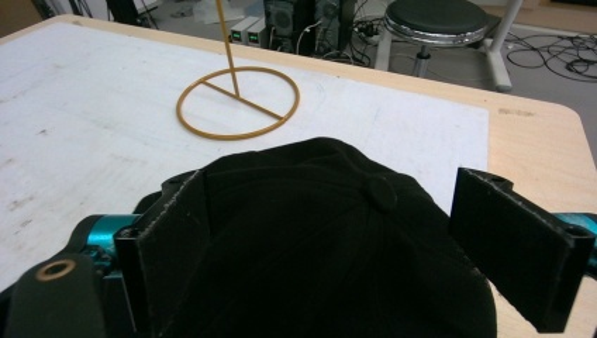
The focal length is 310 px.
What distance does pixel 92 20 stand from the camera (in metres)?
0.628

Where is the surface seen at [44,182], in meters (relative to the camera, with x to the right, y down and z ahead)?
(-0.262, 0.014, 0.314)

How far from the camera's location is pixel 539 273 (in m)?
0.067

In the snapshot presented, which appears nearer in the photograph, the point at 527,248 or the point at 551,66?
the point at 527,248

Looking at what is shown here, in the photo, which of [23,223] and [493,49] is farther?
[493,49]

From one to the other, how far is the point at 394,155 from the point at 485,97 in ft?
0.659

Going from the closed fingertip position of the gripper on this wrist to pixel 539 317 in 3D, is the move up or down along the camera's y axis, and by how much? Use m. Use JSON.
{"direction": "down", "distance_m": 0.027}

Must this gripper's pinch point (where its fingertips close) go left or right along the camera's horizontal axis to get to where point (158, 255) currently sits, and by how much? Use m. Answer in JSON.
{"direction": "left", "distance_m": 0.040}

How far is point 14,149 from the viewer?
34.9 centimetres

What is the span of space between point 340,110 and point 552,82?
1753 millimetres

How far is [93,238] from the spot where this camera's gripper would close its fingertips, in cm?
7.1

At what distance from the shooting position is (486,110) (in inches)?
14.71

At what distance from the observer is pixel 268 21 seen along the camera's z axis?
1582 mm

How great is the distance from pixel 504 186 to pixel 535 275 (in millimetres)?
24

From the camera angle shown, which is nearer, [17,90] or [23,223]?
[23,223]

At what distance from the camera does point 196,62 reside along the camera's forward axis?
0.477 metres

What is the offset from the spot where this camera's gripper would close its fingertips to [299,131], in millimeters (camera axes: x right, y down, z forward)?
(-8, -49, 243)

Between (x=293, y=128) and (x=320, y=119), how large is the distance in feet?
0.121

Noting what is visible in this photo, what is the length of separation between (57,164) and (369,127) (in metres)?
0.350

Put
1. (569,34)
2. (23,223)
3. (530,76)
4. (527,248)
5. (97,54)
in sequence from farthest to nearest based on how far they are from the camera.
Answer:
(569,34) → (530,76) → (97,54) → (23,223) → (527,248)

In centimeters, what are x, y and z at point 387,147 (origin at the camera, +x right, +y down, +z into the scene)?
(9.8, -2.3, 33.3)

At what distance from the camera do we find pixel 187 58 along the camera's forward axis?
487mm

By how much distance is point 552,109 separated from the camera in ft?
1.321

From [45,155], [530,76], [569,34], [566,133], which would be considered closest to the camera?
[45,155]

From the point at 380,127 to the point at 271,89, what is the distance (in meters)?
0.158

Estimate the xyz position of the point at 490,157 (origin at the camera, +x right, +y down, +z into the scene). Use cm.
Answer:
(21.3, -1.3, 33.6)

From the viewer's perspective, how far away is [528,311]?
0.232ft
